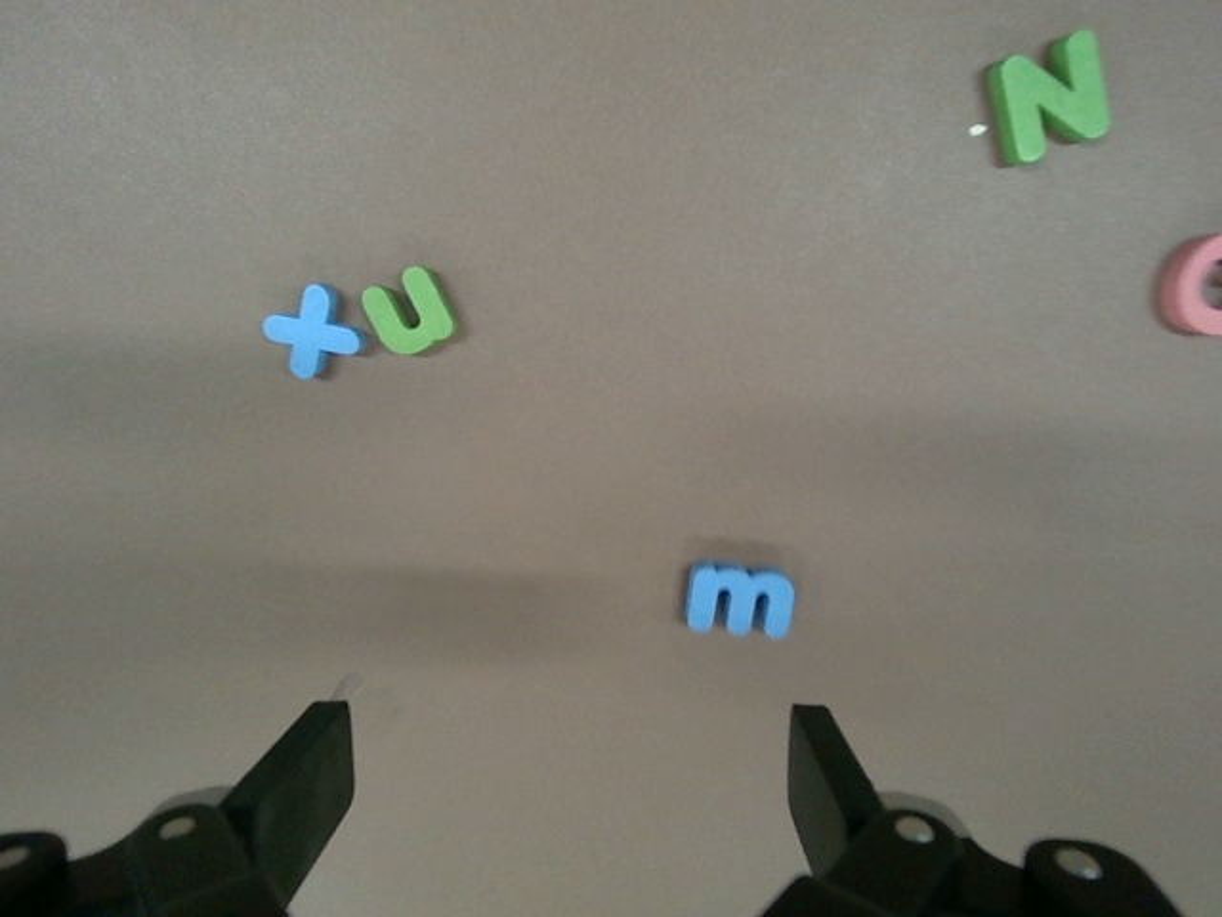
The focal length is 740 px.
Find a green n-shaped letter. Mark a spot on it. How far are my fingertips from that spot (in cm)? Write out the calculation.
Where the fingertips would meet: at (570, 746), depth ~ 16.4 cm
Green n-shaped letter: at (1062, 100), depth ~ 22.3 cm
Forward = object depth - fingertip depth = 22.3 - 16.4 = 5.9 cm
Right of the fingertips ~ 14.6 cm
Down from the fingertips ~ -17.4 cm
Total distance = sqrt(forward**2 + right**2 + down**2) = sqrt(5.9**2 + 14.6**2 + (-17.4)**2) = 23.5 cm
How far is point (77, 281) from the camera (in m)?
0.231
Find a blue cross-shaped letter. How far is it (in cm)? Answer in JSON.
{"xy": [312, 335], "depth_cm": 23.1}
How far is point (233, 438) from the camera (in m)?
0.244
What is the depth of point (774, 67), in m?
0.224
